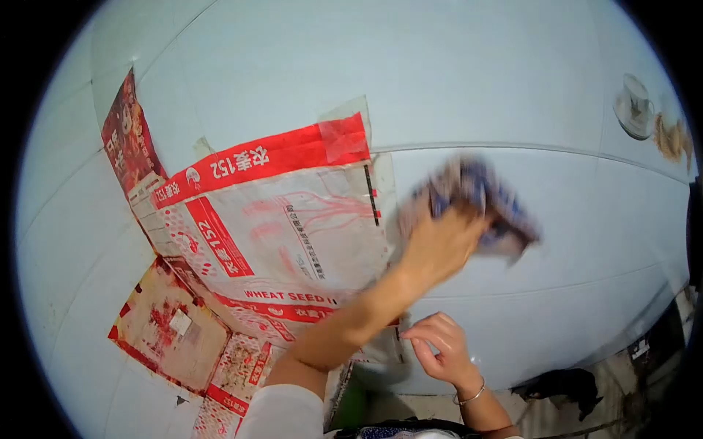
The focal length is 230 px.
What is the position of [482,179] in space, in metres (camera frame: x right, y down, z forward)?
(0.137, -0.061, 0.222)

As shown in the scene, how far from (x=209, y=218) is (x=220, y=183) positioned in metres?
0.11

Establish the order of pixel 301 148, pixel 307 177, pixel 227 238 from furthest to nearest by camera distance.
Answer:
pixel 227 238 > pixel 307 177 > pixel 301 148

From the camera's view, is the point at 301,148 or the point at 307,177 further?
the point at 307,177

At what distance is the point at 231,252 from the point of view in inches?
17.73

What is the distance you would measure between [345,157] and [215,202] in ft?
0.90

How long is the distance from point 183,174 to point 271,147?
233mm

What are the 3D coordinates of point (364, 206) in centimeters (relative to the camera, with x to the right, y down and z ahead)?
(0.4, -3.6, 30.9)

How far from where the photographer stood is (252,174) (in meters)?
0.30

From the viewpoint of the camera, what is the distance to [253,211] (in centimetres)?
34.9

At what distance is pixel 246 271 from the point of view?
19.12 inches

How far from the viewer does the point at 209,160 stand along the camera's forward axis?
303mm

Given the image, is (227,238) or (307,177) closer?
(307,177)

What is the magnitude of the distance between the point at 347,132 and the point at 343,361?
30.2 cm

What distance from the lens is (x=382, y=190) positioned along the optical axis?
293 mm

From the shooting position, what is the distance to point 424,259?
28.1 centimetres

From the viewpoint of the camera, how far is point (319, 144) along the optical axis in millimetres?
258

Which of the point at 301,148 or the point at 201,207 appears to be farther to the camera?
the point at 201,207

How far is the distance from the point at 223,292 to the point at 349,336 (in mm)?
503

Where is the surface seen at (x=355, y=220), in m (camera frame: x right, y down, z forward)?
(-0.008, -0.018, 0.328)

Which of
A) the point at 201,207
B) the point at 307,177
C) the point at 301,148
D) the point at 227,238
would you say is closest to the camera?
the point at 301,148

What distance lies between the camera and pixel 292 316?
1.883 ft

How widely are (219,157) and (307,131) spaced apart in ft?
0.55
